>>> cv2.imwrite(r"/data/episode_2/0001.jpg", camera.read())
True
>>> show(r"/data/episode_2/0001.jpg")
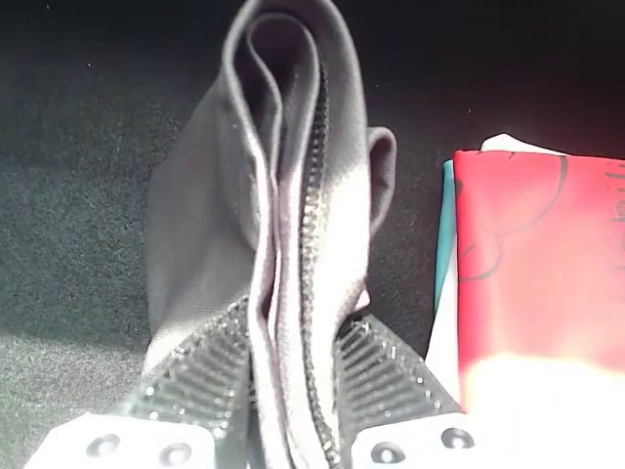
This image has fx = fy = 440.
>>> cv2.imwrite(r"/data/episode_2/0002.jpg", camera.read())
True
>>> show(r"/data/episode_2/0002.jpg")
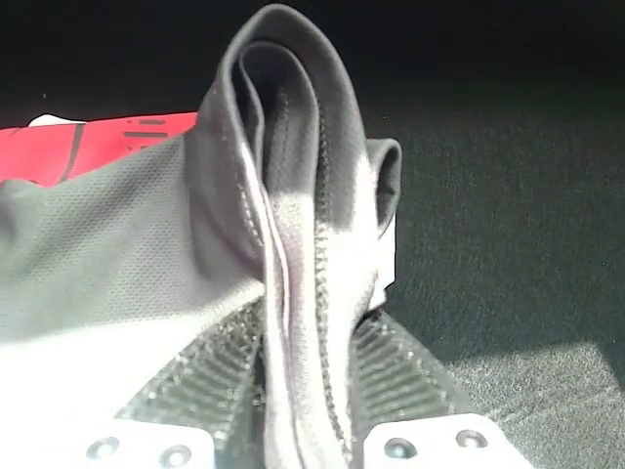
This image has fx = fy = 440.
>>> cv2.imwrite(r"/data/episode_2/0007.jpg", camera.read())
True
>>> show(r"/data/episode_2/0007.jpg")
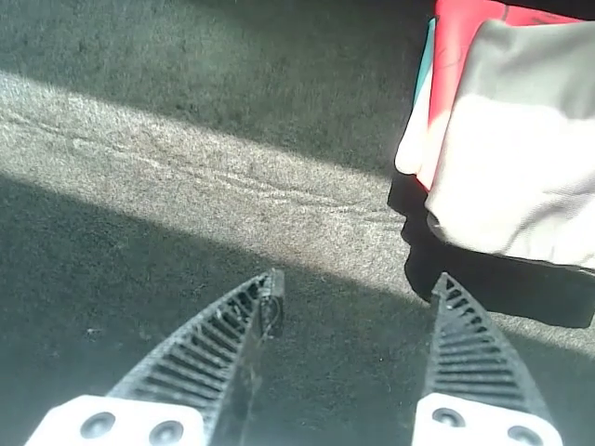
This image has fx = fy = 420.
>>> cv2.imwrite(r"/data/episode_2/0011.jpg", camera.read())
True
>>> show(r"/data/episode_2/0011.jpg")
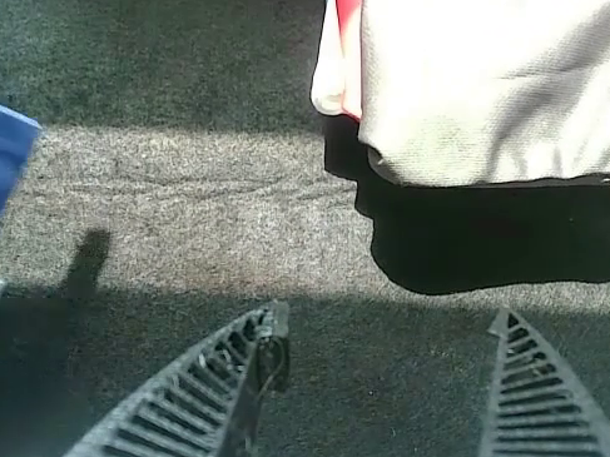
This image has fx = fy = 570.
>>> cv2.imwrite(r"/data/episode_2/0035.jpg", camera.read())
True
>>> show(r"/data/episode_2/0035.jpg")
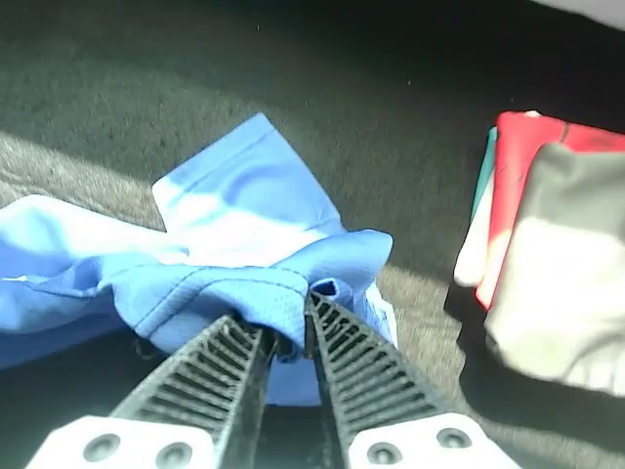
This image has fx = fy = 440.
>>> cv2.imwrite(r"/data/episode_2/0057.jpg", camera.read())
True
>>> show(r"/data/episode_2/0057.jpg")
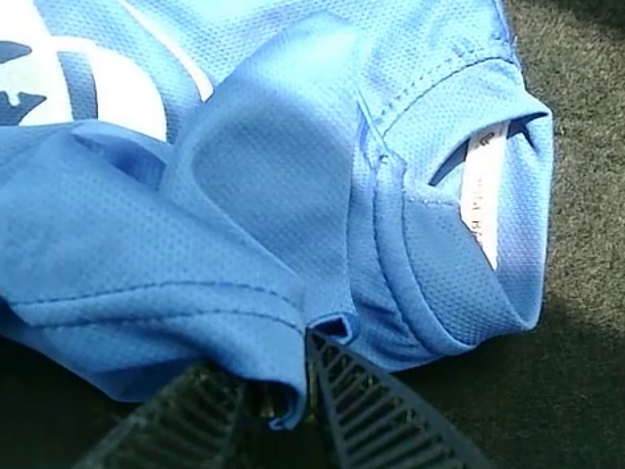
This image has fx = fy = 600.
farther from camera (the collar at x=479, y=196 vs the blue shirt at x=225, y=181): The collar.
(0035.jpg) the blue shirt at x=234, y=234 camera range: 347 mm.
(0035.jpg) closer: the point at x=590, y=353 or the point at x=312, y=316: The point at x=312, y=316.
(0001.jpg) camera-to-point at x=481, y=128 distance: 273 mm.
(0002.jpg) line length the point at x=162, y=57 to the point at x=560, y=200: 273 mm.
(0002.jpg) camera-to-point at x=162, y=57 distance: 260 mm.
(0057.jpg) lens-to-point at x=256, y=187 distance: 139 mm.
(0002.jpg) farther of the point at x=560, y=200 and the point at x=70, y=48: The point at x=560, y=200.
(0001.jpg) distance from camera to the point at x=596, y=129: 273 mm.
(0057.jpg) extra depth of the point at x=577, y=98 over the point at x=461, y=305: 35 mm.
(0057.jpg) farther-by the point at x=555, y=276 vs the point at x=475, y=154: 32 mm.
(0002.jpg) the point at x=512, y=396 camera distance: 268 mm.
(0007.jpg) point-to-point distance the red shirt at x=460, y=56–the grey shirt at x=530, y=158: 81 mm.
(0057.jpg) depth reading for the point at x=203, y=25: 166 mm.
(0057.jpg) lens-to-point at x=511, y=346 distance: 195 mm.
